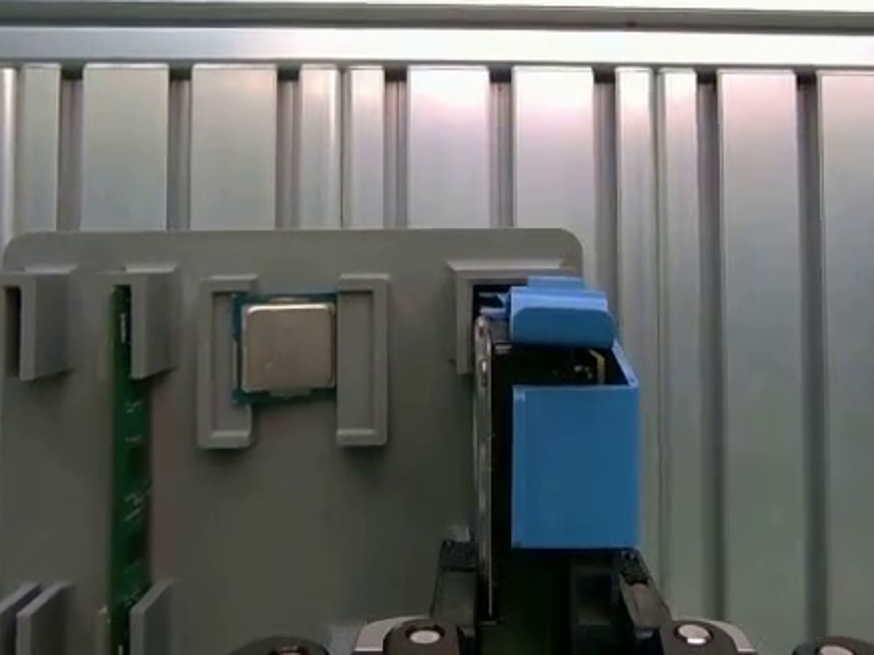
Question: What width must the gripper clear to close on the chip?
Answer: Roughly 32 millimetres.

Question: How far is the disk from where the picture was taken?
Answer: Roughly 123 millimetres.

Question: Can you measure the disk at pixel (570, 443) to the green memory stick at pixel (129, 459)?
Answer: Roughly 196 millimetres.

